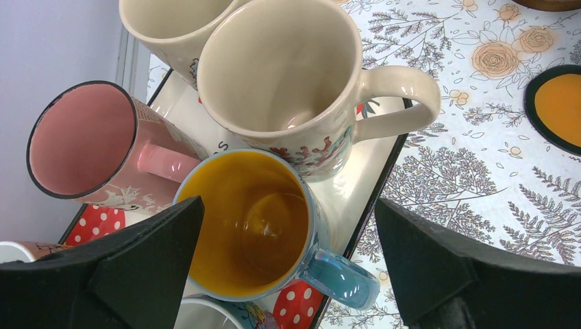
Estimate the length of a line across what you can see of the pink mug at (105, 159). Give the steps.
True size ≈ 7.6 cm
Opposite edges: (77, 200), (145, 105)
Size in pixels = √((145 − 77)² + (200 − 105)²) = 117 px
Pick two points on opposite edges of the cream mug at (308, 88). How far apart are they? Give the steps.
True size ≈ 12.8 cm
Opposite edges: (223, 22), (373, 138)
Size in pixels = √((373 − 223)² + (138 − 22)²) = 190 px
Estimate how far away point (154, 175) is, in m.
0.207
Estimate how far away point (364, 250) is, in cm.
25.4
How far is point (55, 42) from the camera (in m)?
0.344
